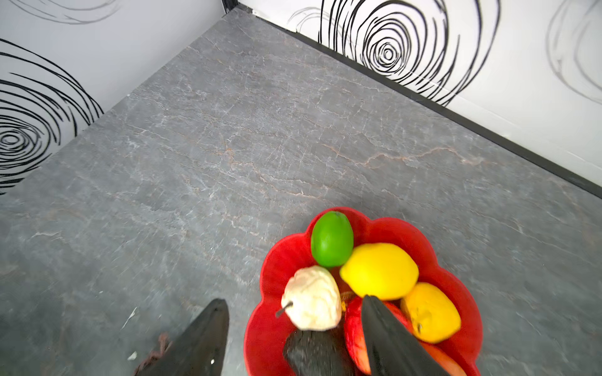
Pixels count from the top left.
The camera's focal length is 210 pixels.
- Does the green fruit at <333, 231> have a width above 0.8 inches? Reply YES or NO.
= YES
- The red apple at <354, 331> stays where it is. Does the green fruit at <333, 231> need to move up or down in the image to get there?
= down
